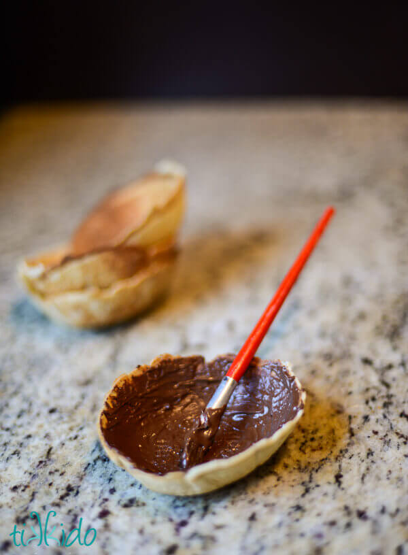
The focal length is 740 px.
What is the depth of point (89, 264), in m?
0.41
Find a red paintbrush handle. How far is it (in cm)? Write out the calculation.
Location: (277, 301)
Edges: (233, 377), (331, 206)
Size in pixels = √((331 - 233)² + (377 - 206)²) = 197 px
Physical size ≈ 9.6 cm
Distance from the camera = focal length · physical size / size in pixels = 740 · 9.6 / 197 = 36.1 cm
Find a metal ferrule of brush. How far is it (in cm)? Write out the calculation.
Location: (222, 393)
Edges: (212, 408), (232, 377)
Size in pixels = √((232 - 212)² + (408 - 377)²) = 37 px
Physical size ≈ 1.7 cm
Distance from the camera = focal length · physical size / size in pixels = 740 · 1.7 / 37 = 34.0 cm
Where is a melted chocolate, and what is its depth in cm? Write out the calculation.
Location: (181, 407)
Edges: (100, 427), (299, 392)
Size in pixels = √((299 - 100)² + (427 - 392)²) = 202 px
Physical size ≈ 9.3 cm
Distance from the camera = focal length · physical size / size in pixels = 740 · 9.3 / 202 = 34.1 cm
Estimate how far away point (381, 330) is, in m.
0.41
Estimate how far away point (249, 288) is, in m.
0.48
